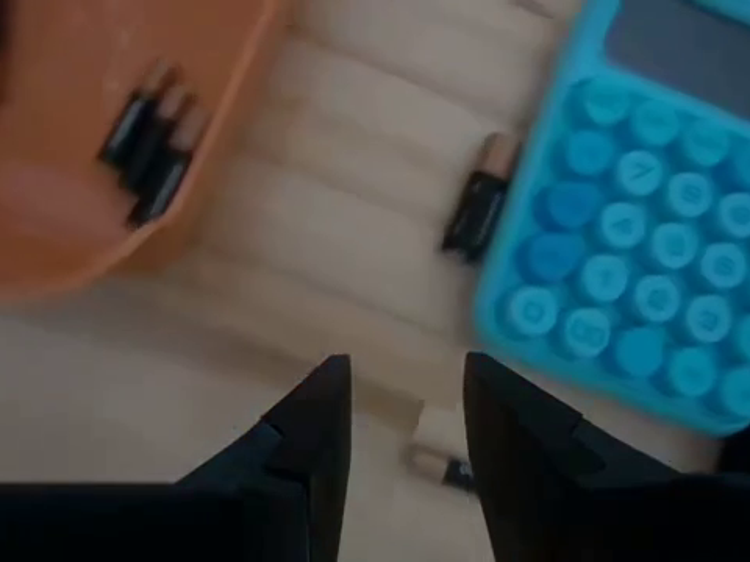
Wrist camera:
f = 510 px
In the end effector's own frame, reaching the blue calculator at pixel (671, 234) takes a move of 99 mm right, 11 mm up and 70 mm forward.
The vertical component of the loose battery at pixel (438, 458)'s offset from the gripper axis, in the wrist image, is 70 mm down.
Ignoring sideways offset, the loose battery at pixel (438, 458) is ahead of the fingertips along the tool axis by 56 mm.
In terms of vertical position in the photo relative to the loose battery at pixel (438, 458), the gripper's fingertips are further up.
